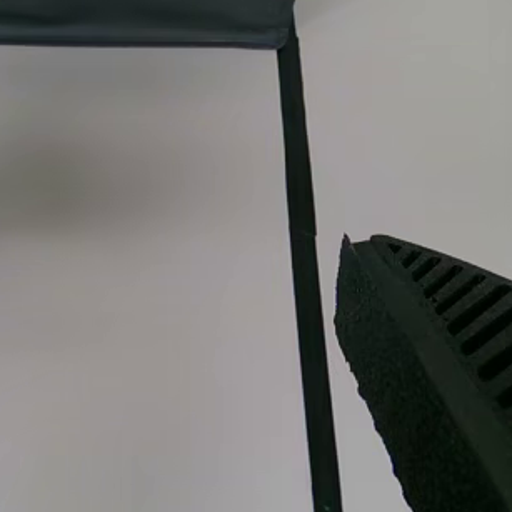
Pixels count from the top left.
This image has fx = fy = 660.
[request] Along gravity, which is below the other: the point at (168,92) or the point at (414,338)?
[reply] The point at (168,92).
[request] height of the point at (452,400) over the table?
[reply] 35.6 centimeters.
